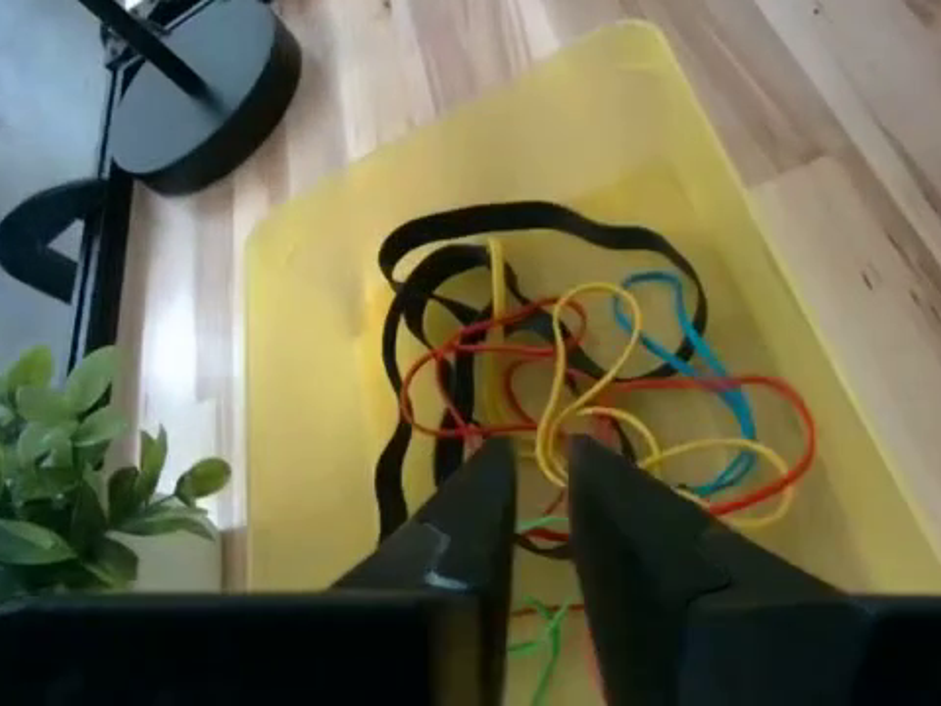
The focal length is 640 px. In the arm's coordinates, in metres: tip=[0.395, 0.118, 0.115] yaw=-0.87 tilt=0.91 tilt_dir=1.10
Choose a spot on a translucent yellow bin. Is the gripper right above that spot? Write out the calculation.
Translucent yellow bin: pixel (593, 138)
Spot straight below the gripper: (695, 568)
Error right in the picture ~ -0.011 m
Error up in the picture ~ 0.164 m
Picture right, in the arm's axes = (cos(yaw), sin(yaw)) = (cos(-0.87), sin(-0.87)) = (0.645, -0.764)
Picture up, in the arm's axes = (-sin(yaw), cos(yaw)) = (0.764, 0.645)
Move = error right * picture right + error up * picture up = -0.011 * (0.645, -0.764) + 0.164 * (0.764, 0.645) = (0.118, 0.114) m
Goal = tip + move = (0.395, 0.118) + (0.118, 0.114) = (0.513, 0.232) m
Length of the move = sqrt(0.118**2 + 0.114**2) = 0.164 m
Lined up (within 0.02 m)? 0.164 >= 0.02, so no
